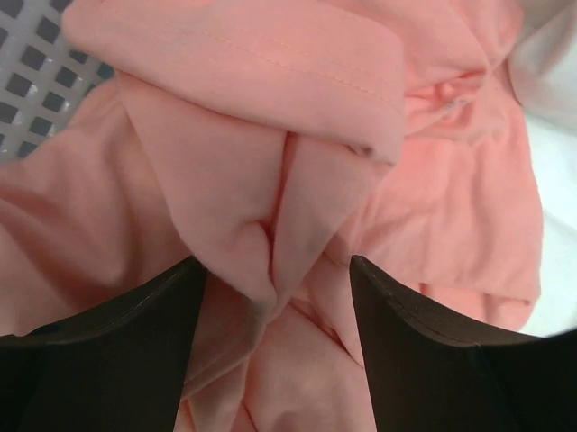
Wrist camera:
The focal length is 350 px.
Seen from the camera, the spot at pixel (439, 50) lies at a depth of 122 millimetres.
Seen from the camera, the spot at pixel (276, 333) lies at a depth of 155 millimetres.
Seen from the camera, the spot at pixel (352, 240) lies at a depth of 154 millimetres.
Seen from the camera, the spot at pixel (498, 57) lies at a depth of 132 millimetres.
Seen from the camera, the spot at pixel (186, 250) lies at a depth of 140 millimetres.
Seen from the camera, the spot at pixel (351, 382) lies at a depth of 162 millimetres.
